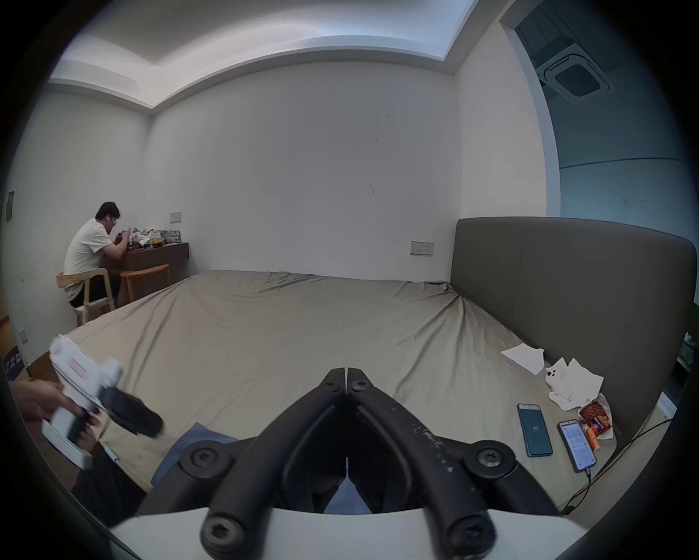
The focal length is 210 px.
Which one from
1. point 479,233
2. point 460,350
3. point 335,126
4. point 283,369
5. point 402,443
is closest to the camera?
point 402,443

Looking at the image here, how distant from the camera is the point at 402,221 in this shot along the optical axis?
1.40 metres

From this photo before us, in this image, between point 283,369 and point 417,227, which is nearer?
point 283,369

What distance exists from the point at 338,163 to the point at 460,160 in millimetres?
924

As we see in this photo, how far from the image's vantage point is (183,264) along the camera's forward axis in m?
1.50

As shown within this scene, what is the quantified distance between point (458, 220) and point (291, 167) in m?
1.30

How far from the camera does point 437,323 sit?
0.81 metres

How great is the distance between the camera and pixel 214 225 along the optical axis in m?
1.45

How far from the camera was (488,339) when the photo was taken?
669 mm

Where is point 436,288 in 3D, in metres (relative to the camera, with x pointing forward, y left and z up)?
(1.340, -0.594, -0.054)

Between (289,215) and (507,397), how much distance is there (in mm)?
1552

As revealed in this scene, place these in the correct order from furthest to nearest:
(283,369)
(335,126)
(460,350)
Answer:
1. (335,126)
2. (460,350)
3. (283,369)

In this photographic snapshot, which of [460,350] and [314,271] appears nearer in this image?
[460,350]

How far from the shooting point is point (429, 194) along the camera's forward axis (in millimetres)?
1338

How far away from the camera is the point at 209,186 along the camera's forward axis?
4.492 ft

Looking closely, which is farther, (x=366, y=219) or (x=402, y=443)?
(x=366, y=219)

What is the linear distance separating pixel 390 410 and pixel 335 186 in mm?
1476

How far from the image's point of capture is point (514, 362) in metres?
0.51

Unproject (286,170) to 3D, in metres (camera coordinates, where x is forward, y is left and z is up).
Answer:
(1.336, 0.463, 0.805)

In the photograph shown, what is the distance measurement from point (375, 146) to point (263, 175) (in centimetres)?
85.5

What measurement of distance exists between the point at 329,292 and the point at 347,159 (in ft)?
3.07

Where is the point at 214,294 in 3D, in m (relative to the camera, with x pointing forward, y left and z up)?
(0.999, 0.758, -0.075)

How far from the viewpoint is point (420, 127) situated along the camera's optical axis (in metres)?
1.21
